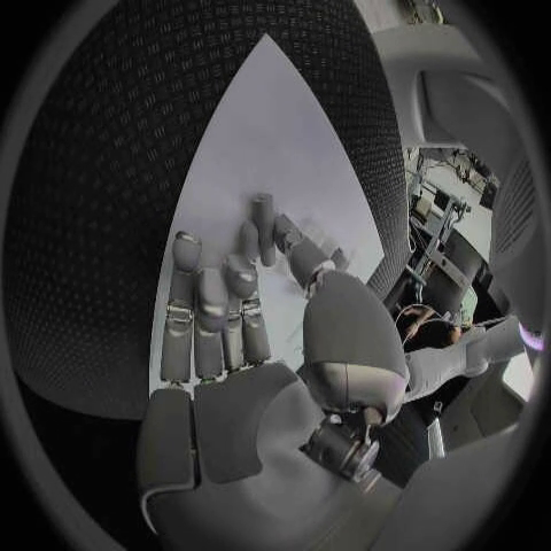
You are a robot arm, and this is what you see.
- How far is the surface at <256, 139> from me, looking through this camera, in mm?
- 91mm
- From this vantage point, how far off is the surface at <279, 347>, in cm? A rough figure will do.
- 27cm
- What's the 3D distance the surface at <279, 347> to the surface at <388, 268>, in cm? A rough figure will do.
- 38cm
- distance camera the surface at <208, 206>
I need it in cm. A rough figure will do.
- 10cm
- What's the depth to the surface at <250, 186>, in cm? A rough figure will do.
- 11cm
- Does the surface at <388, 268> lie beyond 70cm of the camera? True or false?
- false
